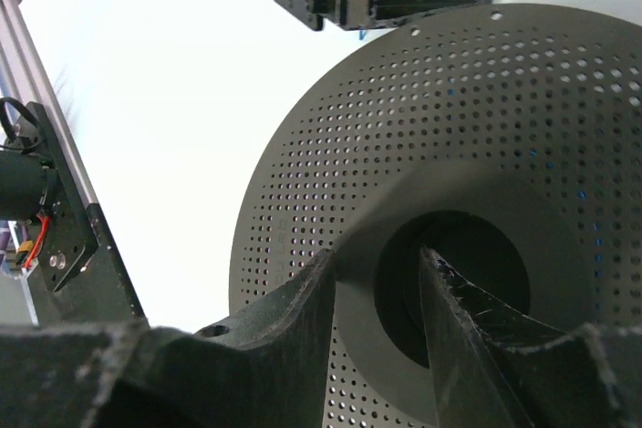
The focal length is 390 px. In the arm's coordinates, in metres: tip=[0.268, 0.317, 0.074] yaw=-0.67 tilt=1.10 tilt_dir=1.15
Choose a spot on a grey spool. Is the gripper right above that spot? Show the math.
Grey spool: at (530, 117)
Going straight down, the gripper lands at: (377, 255)
Gap right in the picture ≈ 0.058 m
Gap up in the picture ≈ 0.043 m
Picture right, in the arm's axes = (cos(yaw), sin(yaw)) = (cos(-0.67), sin(-0.67)) = (0.784, -0.621)
Picture up, in the arm's axes = (-sin(yaw), cos(yaw)) = (0.621, 0.784)
Move = gap right × picture right + gap up × picture up = 0.058 × (0.784, -0.621) + 0.043 × (0.621, 0.784) = (0.072, -0.002) m
Target = tip + move = (0.268, 0.317) + (0.072, -0.002) = (0.340, 0.315) m
Distance to move = √(0.072² + (-0.002)²) = 0.072 m
Lined up (within 0.02 m)? 0.072 ≥ 0.02, so no
